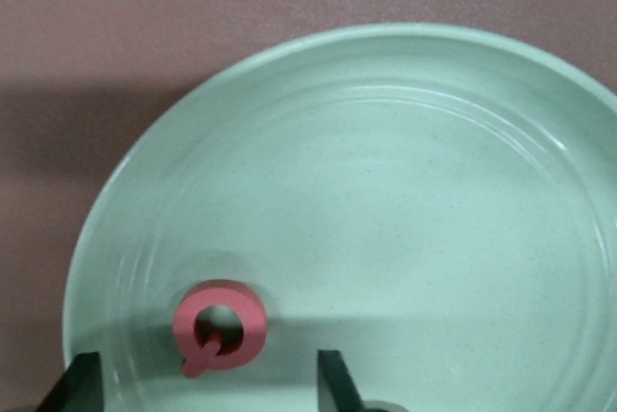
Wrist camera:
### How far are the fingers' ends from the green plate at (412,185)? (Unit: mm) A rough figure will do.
93 mm

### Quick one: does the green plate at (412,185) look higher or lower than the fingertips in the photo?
higher

